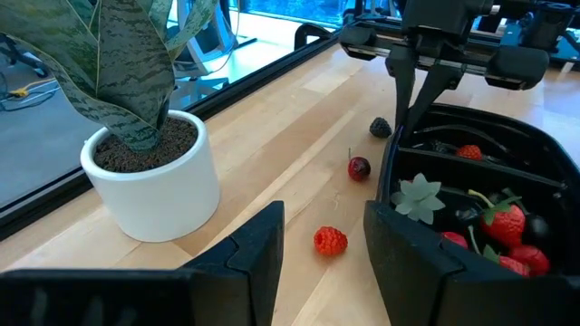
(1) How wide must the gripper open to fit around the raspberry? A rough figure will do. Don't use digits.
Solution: three centimetres
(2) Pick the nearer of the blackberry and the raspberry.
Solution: the raspberry
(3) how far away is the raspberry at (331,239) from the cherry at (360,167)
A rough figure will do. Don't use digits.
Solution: nine centimetres
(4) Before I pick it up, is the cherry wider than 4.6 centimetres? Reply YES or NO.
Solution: NO
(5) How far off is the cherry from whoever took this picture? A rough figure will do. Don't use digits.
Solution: thirty centimetres
